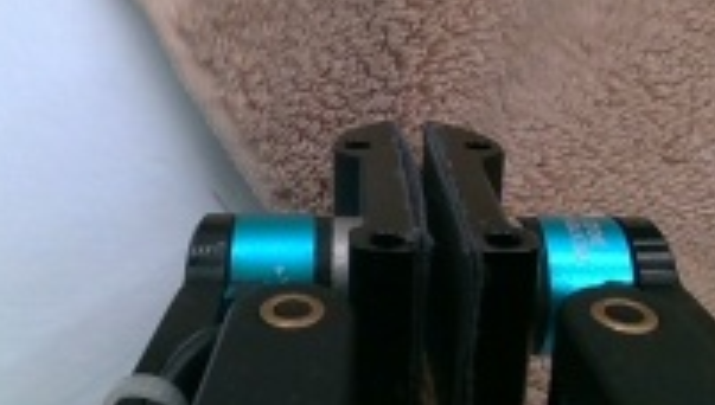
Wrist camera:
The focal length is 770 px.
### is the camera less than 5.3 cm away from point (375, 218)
No

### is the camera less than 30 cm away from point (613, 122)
Yes

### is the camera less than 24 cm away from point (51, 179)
Yes

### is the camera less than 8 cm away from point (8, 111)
No

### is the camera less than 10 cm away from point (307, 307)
Yes

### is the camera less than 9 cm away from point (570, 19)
No

